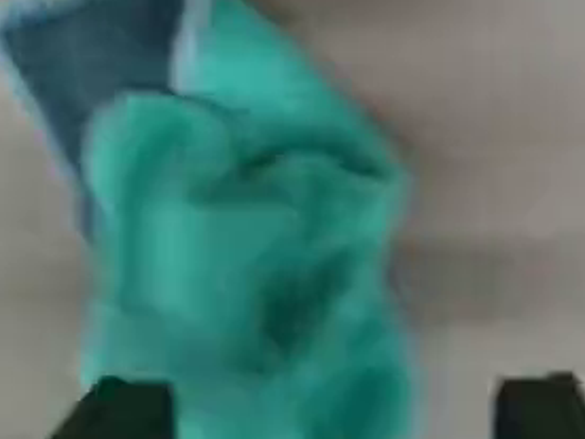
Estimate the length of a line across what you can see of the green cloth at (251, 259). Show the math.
Physical size ≈ 7.1 cm
Edge pixels: (96, 259), (386, 259)
Size in pixels = 386 − 96 = 290 px
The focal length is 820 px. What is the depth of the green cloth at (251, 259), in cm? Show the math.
Depth = focal length × physical size / size in pixels = 820 × 7.1 / 290 = 20.1 cm
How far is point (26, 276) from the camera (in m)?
0.232
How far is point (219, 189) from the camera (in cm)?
19.3
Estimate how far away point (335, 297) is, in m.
0.205
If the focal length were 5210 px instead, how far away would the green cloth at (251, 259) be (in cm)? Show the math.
Depth = focal length × physical size / size in pixels = 5210 × 7.1 / 290 = 127.6 cm
